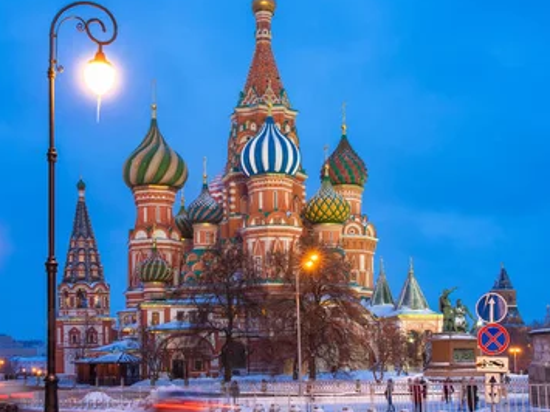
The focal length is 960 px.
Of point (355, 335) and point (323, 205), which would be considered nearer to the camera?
point (355, 335)

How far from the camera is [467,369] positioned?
40427mm

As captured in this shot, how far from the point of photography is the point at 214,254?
63.6m

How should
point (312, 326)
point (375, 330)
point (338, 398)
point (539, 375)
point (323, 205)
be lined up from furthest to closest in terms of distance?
1. point (323, 205)
2. point (375, 330)
3. point (312, 326)
4. point (338, 398)
5. point (539, 375)

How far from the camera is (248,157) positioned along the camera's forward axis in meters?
73.8

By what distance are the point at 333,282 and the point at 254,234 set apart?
19124mm

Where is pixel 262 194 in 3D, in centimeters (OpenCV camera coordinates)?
(-94, -87, 7264)

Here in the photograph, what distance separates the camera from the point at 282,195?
72.8m

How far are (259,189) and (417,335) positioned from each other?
1829cm

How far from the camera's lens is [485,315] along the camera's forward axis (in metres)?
17.8

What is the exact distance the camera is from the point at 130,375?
71.1 meters

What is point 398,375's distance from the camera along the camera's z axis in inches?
2469

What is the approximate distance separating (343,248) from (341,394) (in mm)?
36882

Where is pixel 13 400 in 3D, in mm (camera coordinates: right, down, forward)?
(-15278, 11348, 55609)

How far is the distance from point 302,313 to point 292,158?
23.1 meters

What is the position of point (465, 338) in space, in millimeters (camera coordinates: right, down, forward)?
(8219, 5719, 41602)

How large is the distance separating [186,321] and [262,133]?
1563 cm

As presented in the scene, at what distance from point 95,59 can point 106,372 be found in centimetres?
6165

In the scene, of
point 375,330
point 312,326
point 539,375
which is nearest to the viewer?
point 539,375

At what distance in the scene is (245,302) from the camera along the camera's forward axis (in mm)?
58465

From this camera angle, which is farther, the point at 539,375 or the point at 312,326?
the point at 312,326

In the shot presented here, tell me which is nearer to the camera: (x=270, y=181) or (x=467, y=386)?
(x=467, y=386)

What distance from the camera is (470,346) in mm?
41508
